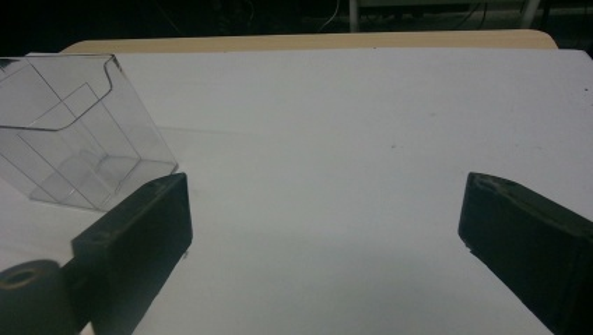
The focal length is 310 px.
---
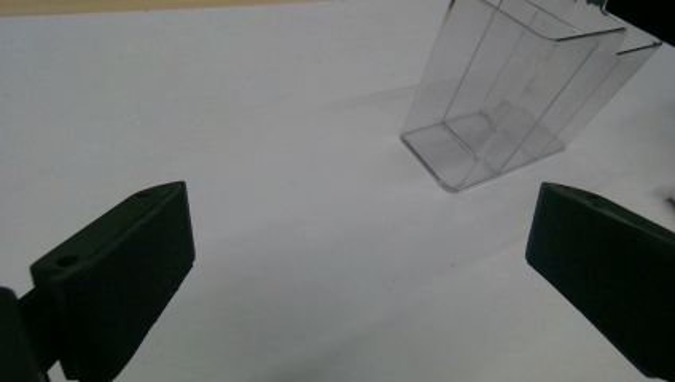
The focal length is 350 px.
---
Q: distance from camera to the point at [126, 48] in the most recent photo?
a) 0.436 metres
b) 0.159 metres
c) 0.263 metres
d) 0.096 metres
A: c
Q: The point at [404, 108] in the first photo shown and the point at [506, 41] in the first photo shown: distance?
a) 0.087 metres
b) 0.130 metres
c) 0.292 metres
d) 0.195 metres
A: d
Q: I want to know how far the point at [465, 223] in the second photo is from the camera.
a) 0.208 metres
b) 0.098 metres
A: a
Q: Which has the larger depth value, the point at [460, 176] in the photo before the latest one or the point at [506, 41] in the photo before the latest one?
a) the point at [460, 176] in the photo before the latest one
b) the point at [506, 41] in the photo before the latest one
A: b
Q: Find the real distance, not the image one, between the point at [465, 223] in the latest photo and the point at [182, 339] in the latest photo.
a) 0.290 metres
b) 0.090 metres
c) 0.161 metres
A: c
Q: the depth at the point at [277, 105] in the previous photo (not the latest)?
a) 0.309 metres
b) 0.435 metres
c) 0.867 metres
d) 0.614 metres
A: a
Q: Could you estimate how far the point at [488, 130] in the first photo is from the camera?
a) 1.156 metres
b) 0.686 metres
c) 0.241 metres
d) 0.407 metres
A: c
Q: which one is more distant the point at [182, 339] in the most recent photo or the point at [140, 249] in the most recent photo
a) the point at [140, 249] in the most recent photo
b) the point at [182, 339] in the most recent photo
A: b
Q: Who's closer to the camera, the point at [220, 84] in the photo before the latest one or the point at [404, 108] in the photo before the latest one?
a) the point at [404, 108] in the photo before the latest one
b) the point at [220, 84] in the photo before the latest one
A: a
